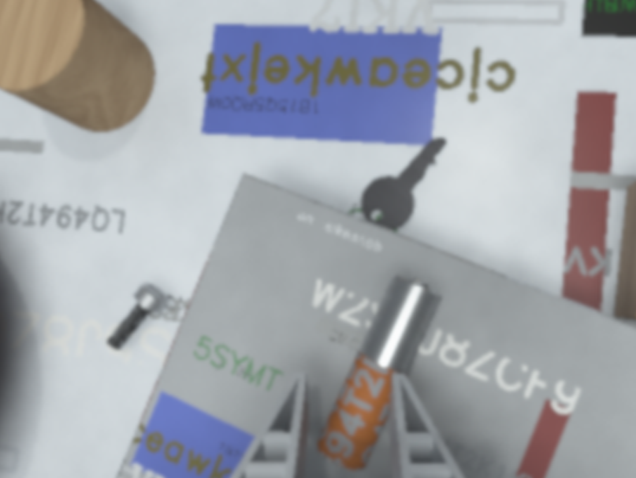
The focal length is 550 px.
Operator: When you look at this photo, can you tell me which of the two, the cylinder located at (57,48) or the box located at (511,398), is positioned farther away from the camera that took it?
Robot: The cylinder.
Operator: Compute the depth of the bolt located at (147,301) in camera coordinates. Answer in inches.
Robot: 7.7 in.
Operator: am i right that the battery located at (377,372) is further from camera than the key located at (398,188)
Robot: Nope.
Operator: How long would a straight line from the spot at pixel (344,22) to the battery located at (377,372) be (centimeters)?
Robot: 12.8 cm.
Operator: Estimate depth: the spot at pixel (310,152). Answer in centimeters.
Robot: 19.9 cm.
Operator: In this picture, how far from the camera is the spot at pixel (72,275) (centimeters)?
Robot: 21.5 cm.
